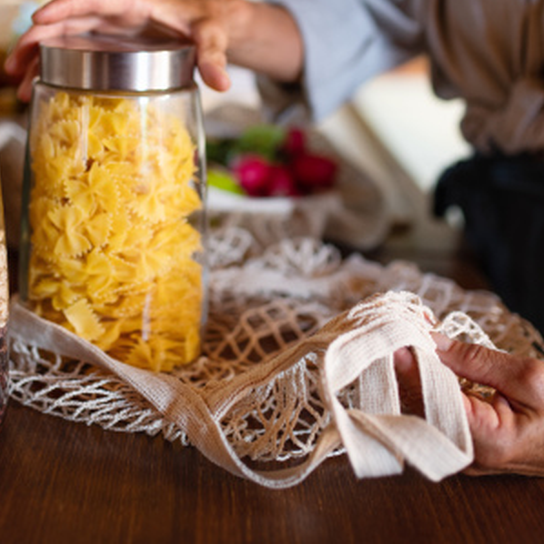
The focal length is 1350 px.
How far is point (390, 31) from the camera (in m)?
1.223
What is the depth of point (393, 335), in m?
0.744
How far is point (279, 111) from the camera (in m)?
1.240
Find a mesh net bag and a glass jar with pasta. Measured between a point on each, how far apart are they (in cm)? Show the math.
Mesh net bag: at (288, 362), depth ≈ 78.4 cm
Glass jar with pasta: at (115, 197), depth ≈ 82.3 cm
Gap across the image ≈ 14.1 cm
Depth gap = 82.3 − 78.4 = 3.9 cm
Straight-line distance = √(gap across the image² + depth gap²) = √(14.1² + 3.9²) = 14.6 cm
